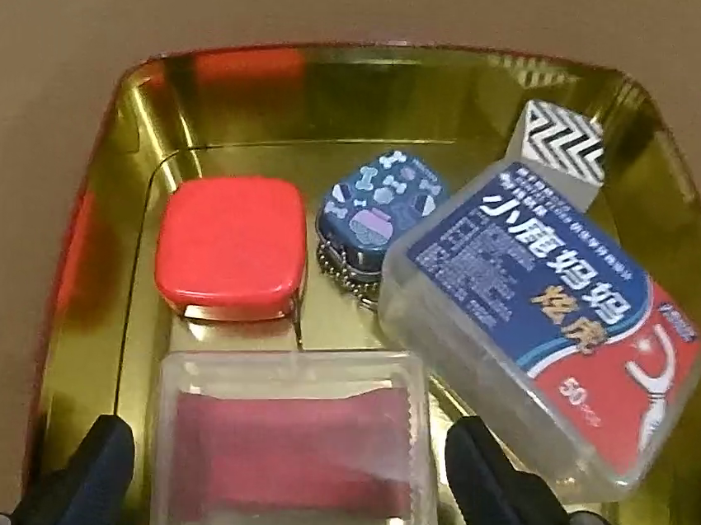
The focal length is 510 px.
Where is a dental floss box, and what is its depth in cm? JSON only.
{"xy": [548, 323], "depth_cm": 11.9}
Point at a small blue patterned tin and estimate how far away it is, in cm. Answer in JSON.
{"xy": [377, 211], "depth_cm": 14.9}
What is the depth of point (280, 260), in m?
0.152
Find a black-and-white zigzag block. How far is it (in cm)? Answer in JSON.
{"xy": [562, 137], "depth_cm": 15.0}
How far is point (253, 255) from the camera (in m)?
0.153
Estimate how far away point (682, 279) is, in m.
0.125
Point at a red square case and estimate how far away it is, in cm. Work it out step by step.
Location: (228, 249)
Edge pixels: (157, 249), (306, 249)
Span in the image = 306 - 157 = 149 px
Physical span: about 4.6 cm
Depth = focal length * physical span / span in the image = 510 * 4.6 / 149 = 15.7 cm
